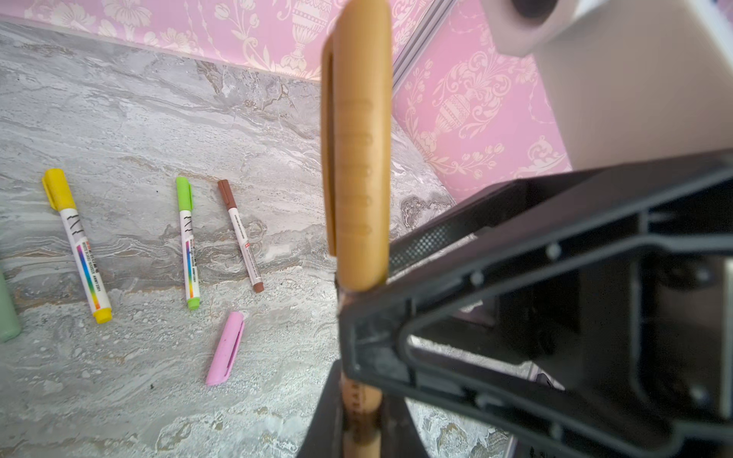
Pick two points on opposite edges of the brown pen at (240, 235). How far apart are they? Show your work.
Physical size ≈ 13.9 cm
Opposite edges: (221, 180), (260, 292)
Size in pixels = sqrt((260 - 221)^2 + (292 - 180)^2) = 119 px
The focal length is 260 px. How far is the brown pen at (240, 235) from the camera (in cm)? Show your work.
Distance from the camera = focal length * physical size / size in pixels = 260 * 13.9 / 119 = 30.4 cm
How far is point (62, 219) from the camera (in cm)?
21.9
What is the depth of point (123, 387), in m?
0.191
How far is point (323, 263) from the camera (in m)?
0.347
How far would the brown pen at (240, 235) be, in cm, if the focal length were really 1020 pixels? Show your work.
Distance from the camera = focal length * physical size / size in pixels = 1020 * 13.9 / 119 = 119.1 cm
